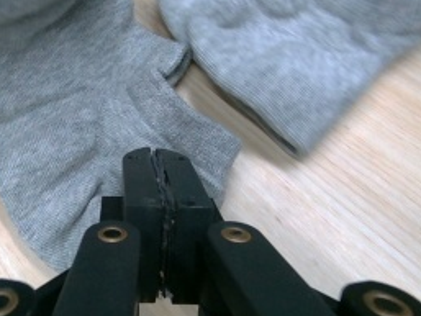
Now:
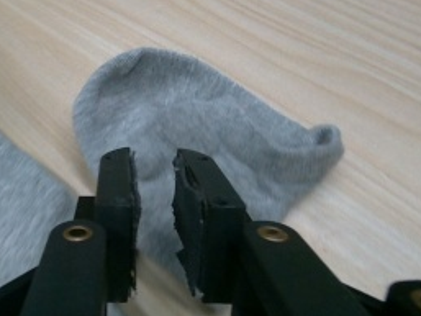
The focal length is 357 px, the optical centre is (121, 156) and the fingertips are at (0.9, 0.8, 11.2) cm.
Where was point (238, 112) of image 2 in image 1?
out of view
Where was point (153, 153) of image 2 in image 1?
out of view
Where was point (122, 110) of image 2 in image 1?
out of view
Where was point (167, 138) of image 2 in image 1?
out of view
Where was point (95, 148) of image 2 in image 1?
out of view
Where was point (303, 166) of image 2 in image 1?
[412, 11]
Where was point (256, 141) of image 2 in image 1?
out of view
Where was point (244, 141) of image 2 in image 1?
out of view
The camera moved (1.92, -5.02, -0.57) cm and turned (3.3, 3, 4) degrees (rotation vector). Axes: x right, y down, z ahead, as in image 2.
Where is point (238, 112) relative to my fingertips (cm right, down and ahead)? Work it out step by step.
Match in image 1: out of view, so can't triangulate
Depth by eye ~ 14.1 cm
Right of the camera = (x - centre x) * depth / focal length = (238 - 121) * 14.1 / 357 = 4.6 cm
Down from the camera = (y - centre y) * depth / focal length = (112 - 156) * 14.1 / 357 = -1.7 cm
From the fingertips = (right, down, depth) - fingertips = (4.6, -1.7, 14.1) - (0.9, 0.8, 11.2) = (3.7, -2.5, 2.9) cm
Between the fingers? no
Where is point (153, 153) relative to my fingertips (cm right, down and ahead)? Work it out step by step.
Match in image 1: out of view, so can't triangulate
Depth by eye ~ 13.5 cm
Right of the camera = (x - centre x) * depth / focal length = (153 - 121) * 13.5 / 357 = 1.2 cm
Down from the camera = (y - centre y) * depth / focal length = (153 - 156) * 13.5 / 357 = -0.1 cm
From the fingertips = (right, down, depth) - fingertips = (1.2, -0.1, 13.5) - (0.9, 0.8, 11.2) = (0.3, -0.9, 2.3) cm
Between the fingers? no
